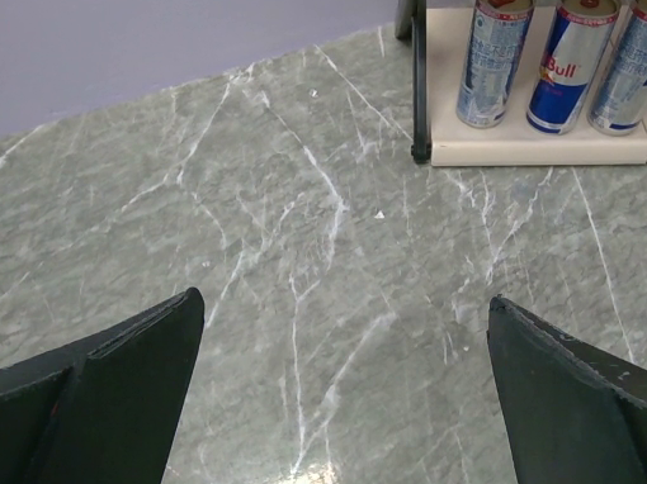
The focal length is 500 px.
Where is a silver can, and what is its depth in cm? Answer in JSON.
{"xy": [505, 4], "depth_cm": 42.7}
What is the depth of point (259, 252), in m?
0.486
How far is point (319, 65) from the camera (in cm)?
63.1
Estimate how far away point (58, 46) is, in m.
0.542
